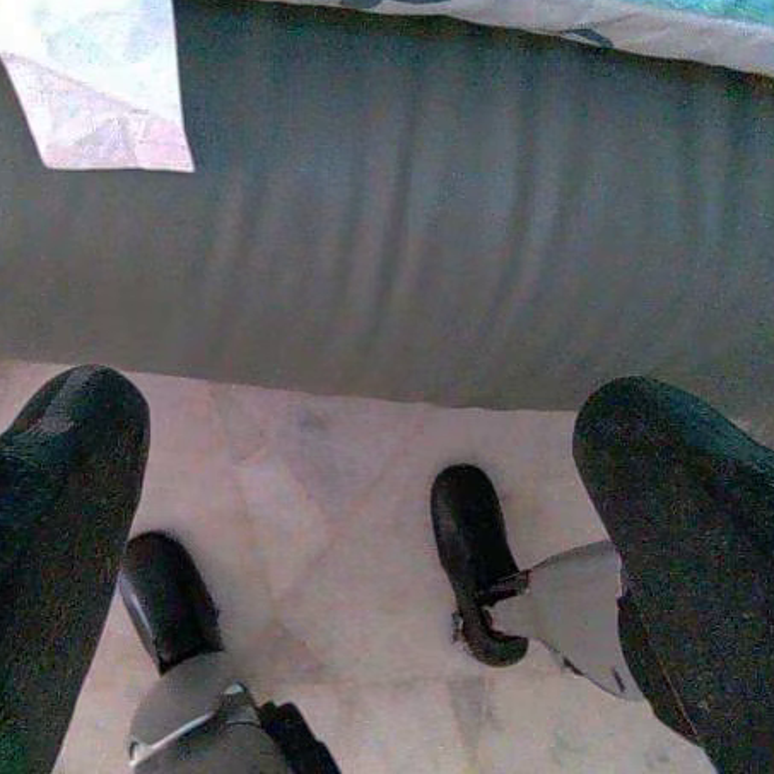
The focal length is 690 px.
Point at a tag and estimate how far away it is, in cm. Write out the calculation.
Pixel: (94, 57)
Endpoints: (7, 72), (176, 52)
Apparent span = sqrt((176 - 7)**2 + (72 - 52)**2) = 170 px
True span ~ 4.3 cm
Distance = focal length * true span / apparent span = 690 * 4.3 / 170 = 17.5 cm
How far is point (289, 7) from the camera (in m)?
0.220
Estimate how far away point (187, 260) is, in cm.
23.1
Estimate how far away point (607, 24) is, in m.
0.206
